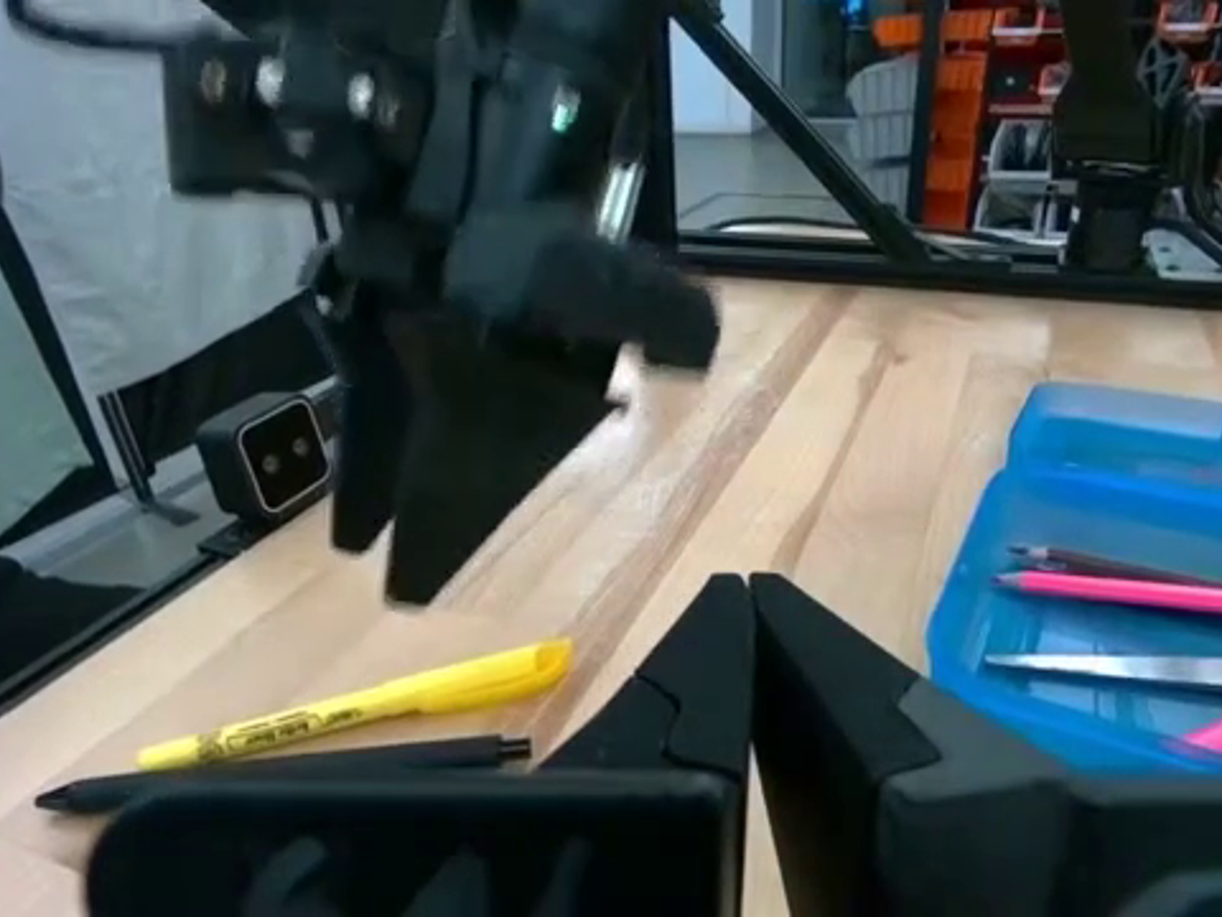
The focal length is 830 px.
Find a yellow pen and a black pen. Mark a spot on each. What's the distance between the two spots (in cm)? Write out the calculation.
Yellow pen: pixel (492, 678), depth ≈ 27.1 cm
Black pen: pixel (90, 798), depth ≈ 23.9 cm
Offset in the image plane ≈ 11.5 cm
Depth offset = 27.1 - 23.9 = 3.2 cm
Total distance = sqrt(offset in the image plane^2 + depth offset^2) = sqrt(11.5^2 + 3.2^2) = 11.9 cm
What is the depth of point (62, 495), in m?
1.80
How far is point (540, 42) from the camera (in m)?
0.21
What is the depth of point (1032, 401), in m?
0.40
